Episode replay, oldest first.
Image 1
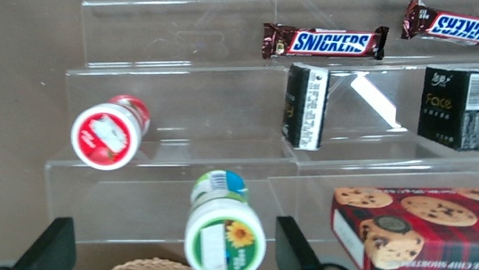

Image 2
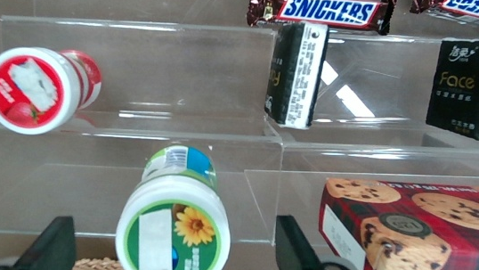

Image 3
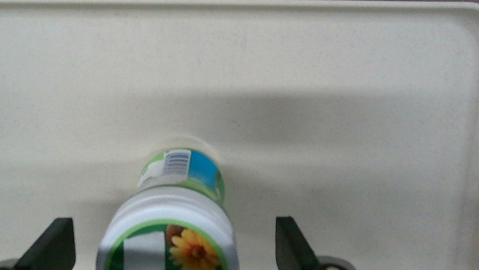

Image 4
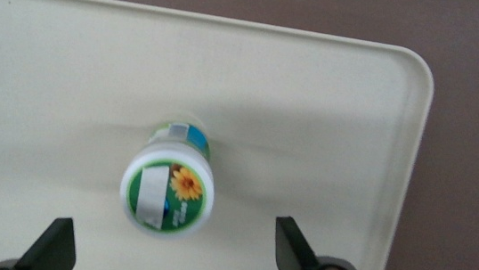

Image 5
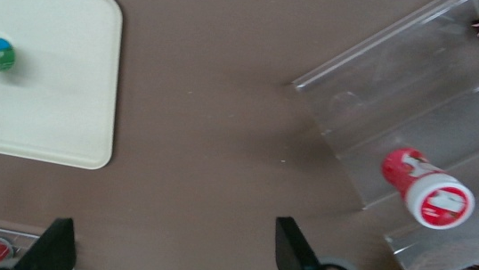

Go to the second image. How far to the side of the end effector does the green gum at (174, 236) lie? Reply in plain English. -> Lining my fingers up with the green gum at (174, 236) takes a sideways move of 0.001 m left.
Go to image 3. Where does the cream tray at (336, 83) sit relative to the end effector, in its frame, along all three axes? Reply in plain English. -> The arm brings its fingertips to the cream tray at (336, 83) by translating the gripper 0.090 m right, 0.058 m up and 0.052 m forward.
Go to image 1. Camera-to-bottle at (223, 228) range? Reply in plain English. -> The camera depth at the bottle at (223, 228) is 0.229 m.
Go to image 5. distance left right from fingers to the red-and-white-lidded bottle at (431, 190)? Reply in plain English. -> Taken left-right from the claw, the red-and-white-lidded bottle at (431, 190) is located 0.235 m right.
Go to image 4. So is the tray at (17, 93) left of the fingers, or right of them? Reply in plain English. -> Relative to the end effector, the tray at (17, 93) falls on the left.
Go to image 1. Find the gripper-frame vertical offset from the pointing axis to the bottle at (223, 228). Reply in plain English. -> The up/down offset of the bottle at (223, 228) from the tool axis, in the gripper frame, is 0.041 m down.
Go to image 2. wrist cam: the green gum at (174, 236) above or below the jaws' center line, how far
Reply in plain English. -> The TCP, moving up or down in the tool frame to center on the green gum at (174, 236), needs to go 0.010 m down.
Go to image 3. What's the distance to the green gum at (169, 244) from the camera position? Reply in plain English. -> The z-distance from the camera to the green gum at (169, 244) is 0.124 m.
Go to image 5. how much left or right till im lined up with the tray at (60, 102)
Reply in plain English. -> To be in line with the tray at (60, 102), the fingertips should slide 0.201 m left.
